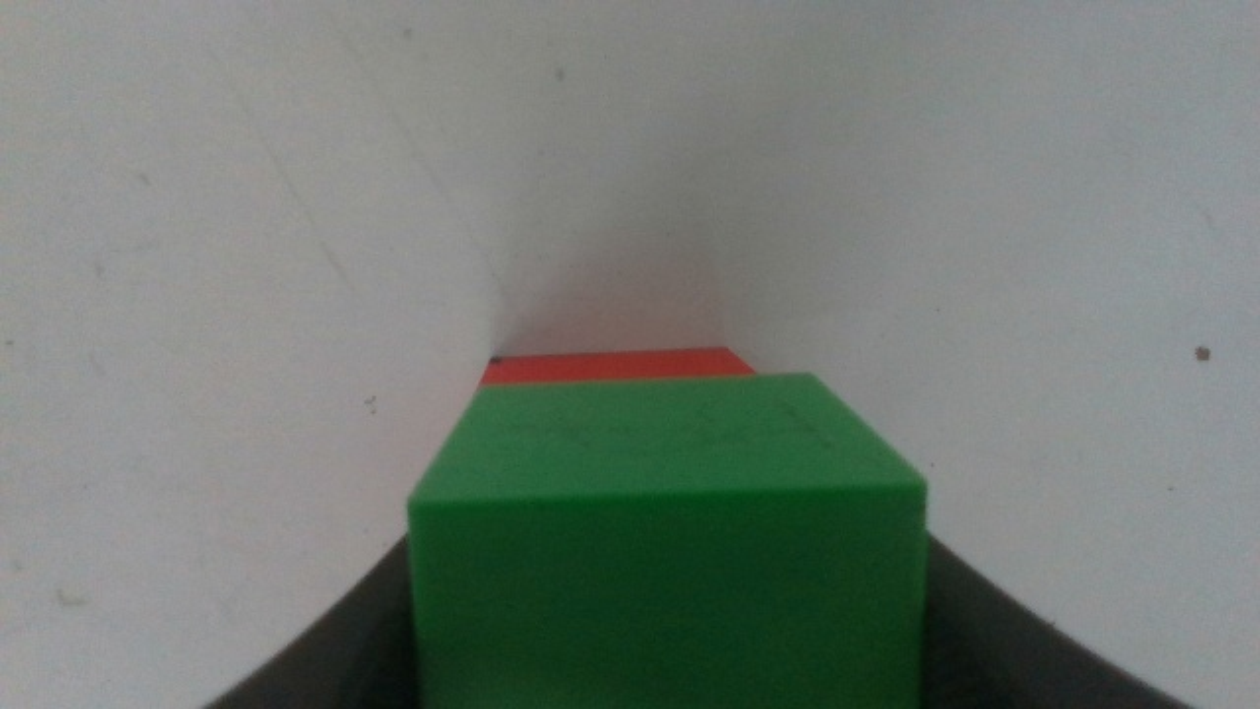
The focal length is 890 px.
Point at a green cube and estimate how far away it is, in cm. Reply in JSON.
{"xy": [672, 538], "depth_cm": 9.4}
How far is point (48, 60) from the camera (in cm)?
16.6
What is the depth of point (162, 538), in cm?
18.0
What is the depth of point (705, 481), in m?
0.098
